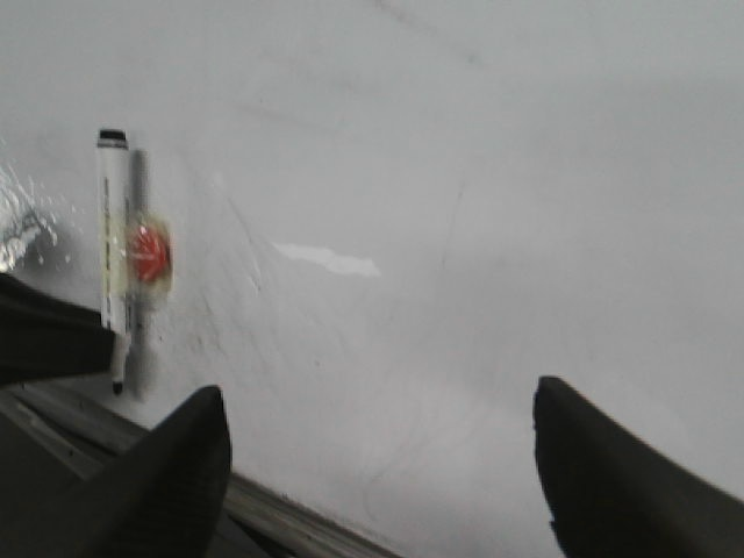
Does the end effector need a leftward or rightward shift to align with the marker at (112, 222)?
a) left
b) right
a) left
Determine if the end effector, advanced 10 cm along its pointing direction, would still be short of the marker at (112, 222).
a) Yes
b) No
a) Yes
